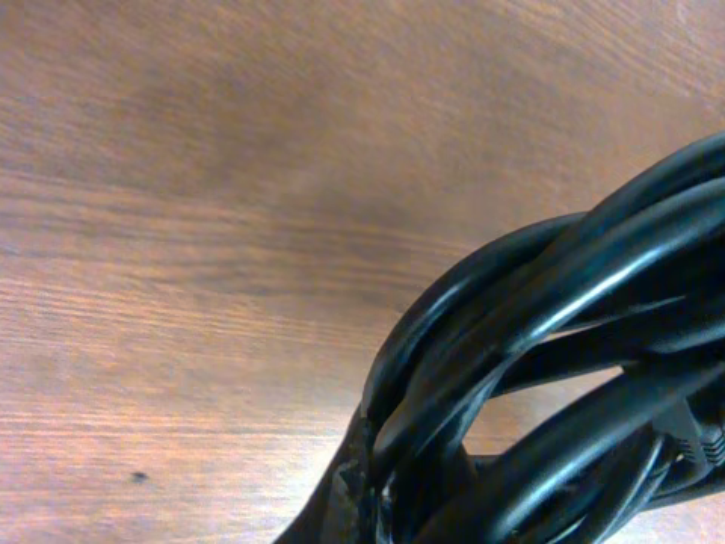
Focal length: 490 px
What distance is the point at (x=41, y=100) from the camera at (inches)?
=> Approximately 7.7 in.
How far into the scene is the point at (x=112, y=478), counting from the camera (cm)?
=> Estimated at 21.0 cm.
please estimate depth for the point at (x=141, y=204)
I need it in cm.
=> Roughly 20.9 cm from the viewpoint.
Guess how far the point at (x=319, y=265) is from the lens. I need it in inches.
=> I'd say 9.3 in.
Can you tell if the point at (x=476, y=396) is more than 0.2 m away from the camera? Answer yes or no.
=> no
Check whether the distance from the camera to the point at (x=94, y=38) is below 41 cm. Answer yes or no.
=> yes
